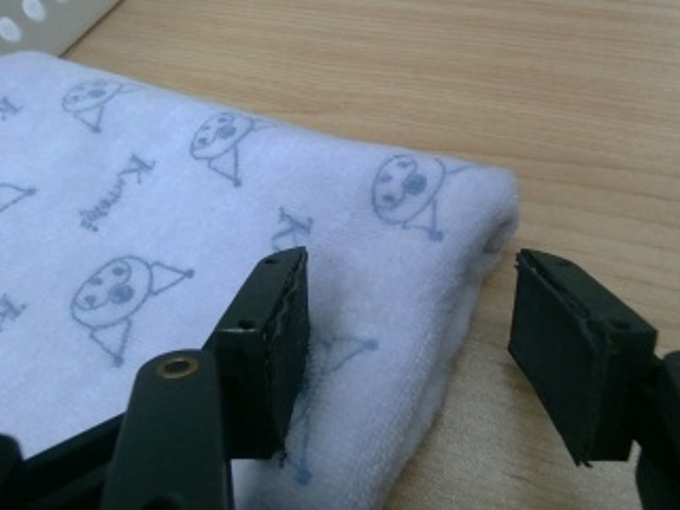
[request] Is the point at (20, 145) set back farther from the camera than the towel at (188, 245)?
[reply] yes
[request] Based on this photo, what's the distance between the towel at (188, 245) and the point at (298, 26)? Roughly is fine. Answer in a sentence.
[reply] A string stretched from the towel at (188, 245) to the point at (298, 26) would measure 13 centimetres.
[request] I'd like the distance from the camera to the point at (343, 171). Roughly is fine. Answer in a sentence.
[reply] In camera coordinates, the point at (343, 171) has a depth of 11 centimetres.
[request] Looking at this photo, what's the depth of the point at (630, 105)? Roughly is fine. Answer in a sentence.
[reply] Along the camera's viewing axis, the point at (630, 105) is 14 centimetres out.
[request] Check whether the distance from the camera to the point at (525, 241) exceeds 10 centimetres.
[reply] yes
